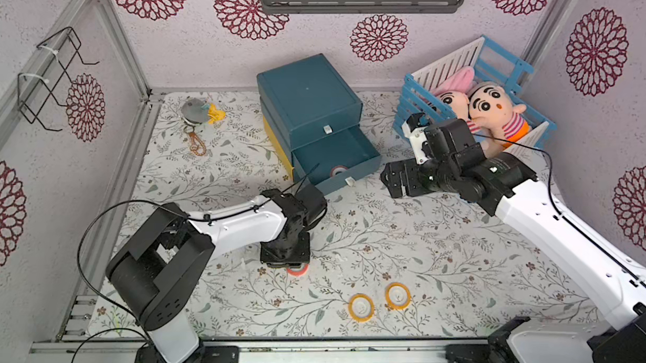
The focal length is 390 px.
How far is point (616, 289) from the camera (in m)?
0.422
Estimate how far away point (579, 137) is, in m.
1.006
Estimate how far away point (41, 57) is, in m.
0.786
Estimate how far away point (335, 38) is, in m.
1.152
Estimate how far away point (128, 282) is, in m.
0.470
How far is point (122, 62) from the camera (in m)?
1.154
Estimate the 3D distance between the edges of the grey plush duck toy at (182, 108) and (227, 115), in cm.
13.3
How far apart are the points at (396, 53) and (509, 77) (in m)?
0.323
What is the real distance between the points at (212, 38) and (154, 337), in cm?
80.9
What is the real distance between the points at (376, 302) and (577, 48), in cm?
81.0
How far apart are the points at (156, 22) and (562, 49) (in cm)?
111.5
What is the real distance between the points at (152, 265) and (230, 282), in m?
0.420
